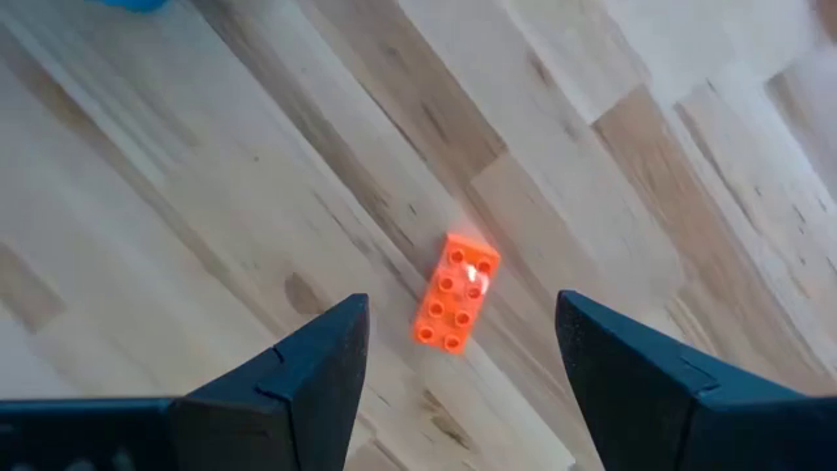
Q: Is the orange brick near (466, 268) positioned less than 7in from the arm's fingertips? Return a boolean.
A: True
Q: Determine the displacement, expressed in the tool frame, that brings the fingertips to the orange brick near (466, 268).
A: Right 0.4in; down 1.8in; forward 4.8in
